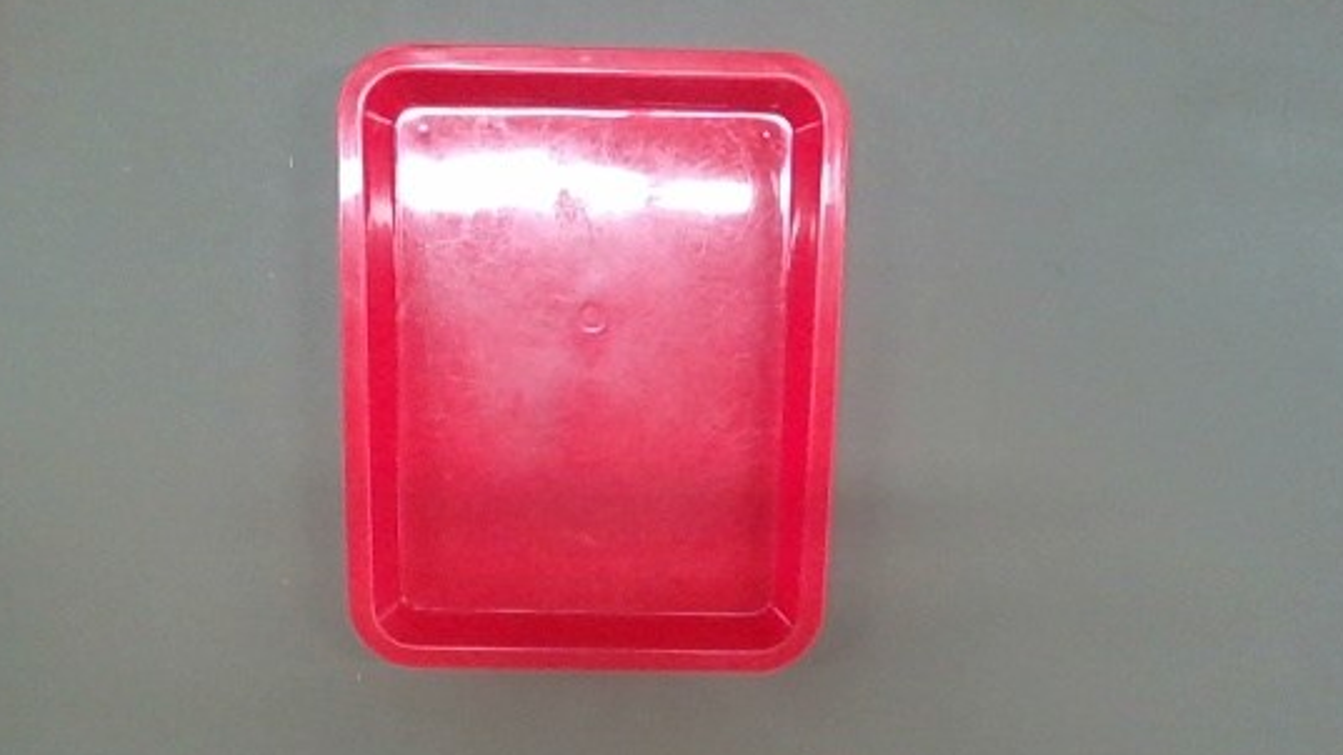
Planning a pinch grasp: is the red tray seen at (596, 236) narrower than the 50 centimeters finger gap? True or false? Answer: true
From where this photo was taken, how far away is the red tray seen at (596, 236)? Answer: Seen from the camera, the red tray seen at (596, 236) lies at a depth of 53.5 centimeters.
